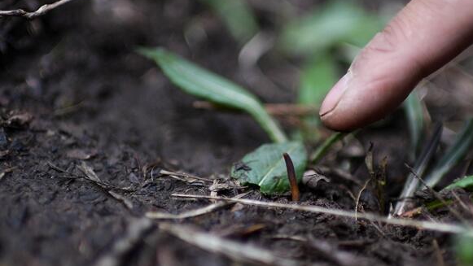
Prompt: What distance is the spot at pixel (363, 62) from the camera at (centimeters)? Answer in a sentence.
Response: Seen from the camera, the spot at pixel (363, 62) lies at a depth of 22.5cm.

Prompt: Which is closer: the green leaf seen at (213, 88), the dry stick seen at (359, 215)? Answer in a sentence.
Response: Of the green leaf seen at (213, 88) and the dry stick seen at (359, 215), nearest the camera position is the dry stick.

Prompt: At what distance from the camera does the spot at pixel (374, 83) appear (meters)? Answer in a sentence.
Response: The depth of the spot at pixel (374, 83) is 0.223m.

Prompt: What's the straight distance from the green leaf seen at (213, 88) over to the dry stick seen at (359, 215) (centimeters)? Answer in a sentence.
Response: The distance of the green leaf seen at (213, 88) from the dry stick seen at (359, 215) is about 8.5cm.

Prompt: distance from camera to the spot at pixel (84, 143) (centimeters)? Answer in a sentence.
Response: The z-distance from the camera to the spot at pixel (84, 143) is 22.5cm.

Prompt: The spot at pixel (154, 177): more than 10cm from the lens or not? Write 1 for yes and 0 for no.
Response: 1

